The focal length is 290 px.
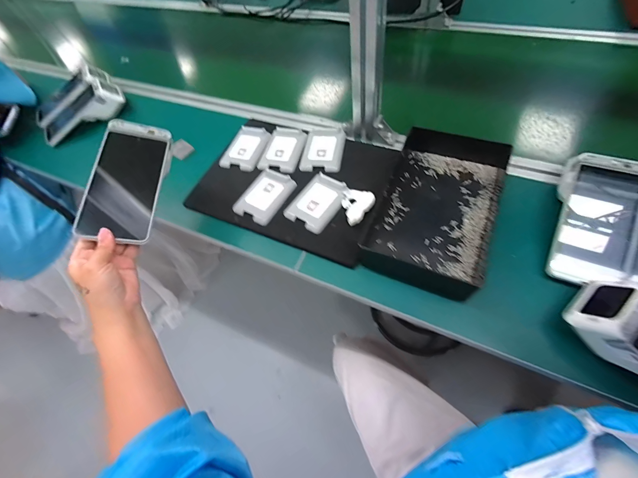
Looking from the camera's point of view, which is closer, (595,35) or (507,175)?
(507,175)

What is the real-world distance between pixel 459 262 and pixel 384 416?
0.329m

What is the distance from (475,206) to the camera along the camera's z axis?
467 millimetres

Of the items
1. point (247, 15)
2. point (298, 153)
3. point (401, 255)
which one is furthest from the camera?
point (247, 15)

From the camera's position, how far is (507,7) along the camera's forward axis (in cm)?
79.7

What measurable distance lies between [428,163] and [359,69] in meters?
0.195

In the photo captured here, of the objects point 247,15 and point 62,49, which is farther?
point 62,49

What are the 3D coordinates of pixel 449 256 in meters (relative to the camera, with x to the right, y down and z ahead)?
(0.192, 0.026, 0.431)

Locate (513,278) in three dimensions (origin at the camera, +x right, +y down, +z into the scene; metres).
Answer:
(0.274, 0.055, 0.414)

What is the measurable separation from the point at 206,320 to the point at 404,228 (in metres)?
1.128

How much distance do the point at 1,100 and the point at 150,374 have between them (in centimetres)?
87.5

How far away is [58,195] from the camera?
807 millimetres

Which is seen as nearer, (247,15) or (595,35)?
(595,35)

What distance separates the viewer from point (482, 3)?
0.825m

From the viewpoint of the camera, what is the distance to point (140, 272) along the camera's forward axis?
1.079m

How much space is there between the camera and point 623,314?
1.039ft

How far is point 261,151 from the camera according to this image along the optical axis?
1.922 ft

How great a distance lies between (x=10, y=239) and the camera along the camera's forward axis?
721 millimetres

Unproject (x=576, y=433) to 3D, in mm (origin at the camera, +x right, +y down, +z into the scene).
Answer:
(215, 162, 246)

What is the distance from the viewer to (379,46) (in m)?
0.427

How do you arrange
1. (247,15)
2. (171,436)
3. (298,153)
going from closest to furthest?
(171,436) → (298,153) → (247,15)

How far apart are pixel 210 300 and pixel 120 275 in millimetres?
1030

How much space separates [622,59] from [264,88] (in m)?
0.888
